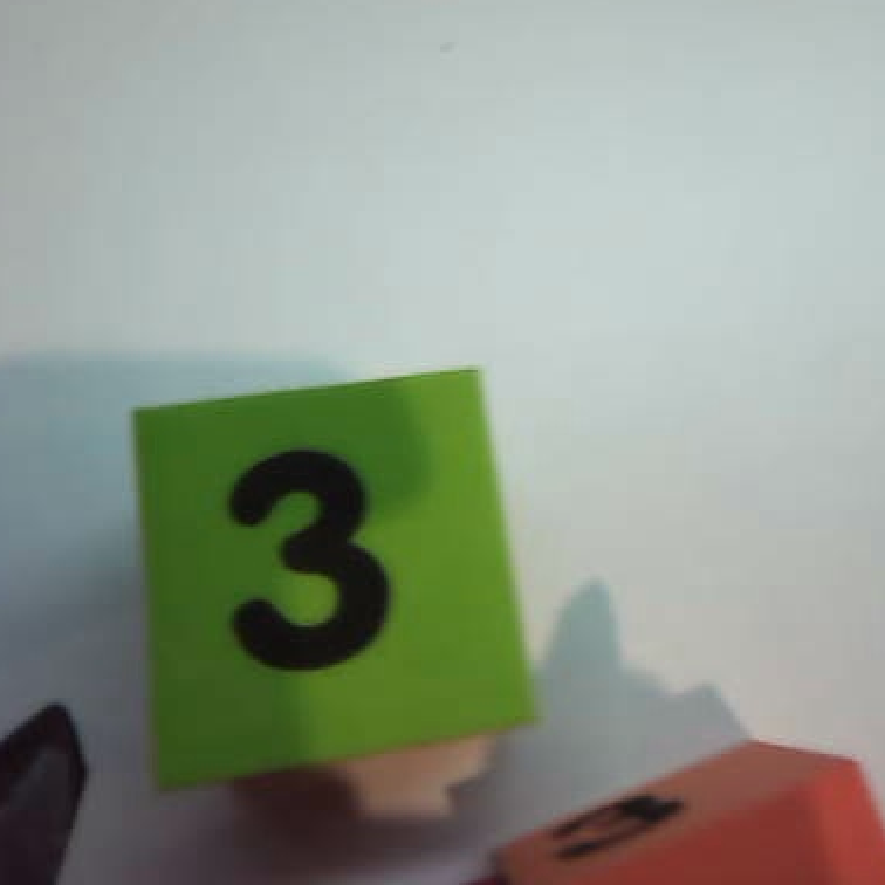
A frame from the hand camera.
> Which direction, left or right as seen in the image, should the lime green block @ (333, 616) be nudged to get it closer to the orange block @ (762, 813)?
Right.
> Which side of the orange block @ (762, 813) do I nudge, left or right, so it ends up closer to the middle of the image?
Right.
